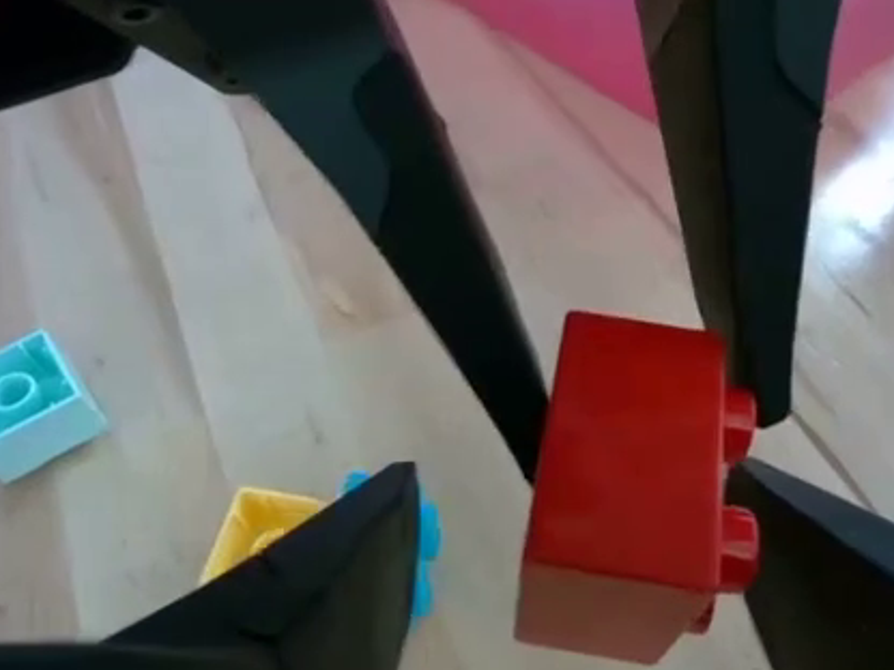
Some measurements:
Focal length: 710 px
If the arms must not cross, with one working from the image's left and the other from its right, which object goes to the right arm, the blue block at (24, 415) or the red block at (637, 544)?
Answer:
The red block.
Does moving the blue block at (24, 415) a short way to the right in the image take it farther from the red block at (637, 544)?
Answer:
No.
In a depth image where larger numbers mean farther from the camera, which would have the smaller value, the yellow block at (269, 512) or the red block at (637, 544)?
Answer:
The red block.
Gripper's trailing side when heading for the yellow block at (269, 512), camera view: right or left?
Answer:
Right.
For 'the gripper does not have the yellow block at (269, 512) on its ___ side' to be inaccurate in the camera view, which word goes in the blank, right or left?
Answer:
Left.
Suppose one were moved onto the camera's line of sight to the other, both keeping their distances. Which of the blue block at (24, 415) or the red block at (637, 544) would be blocked?
Answer:
The blue block.
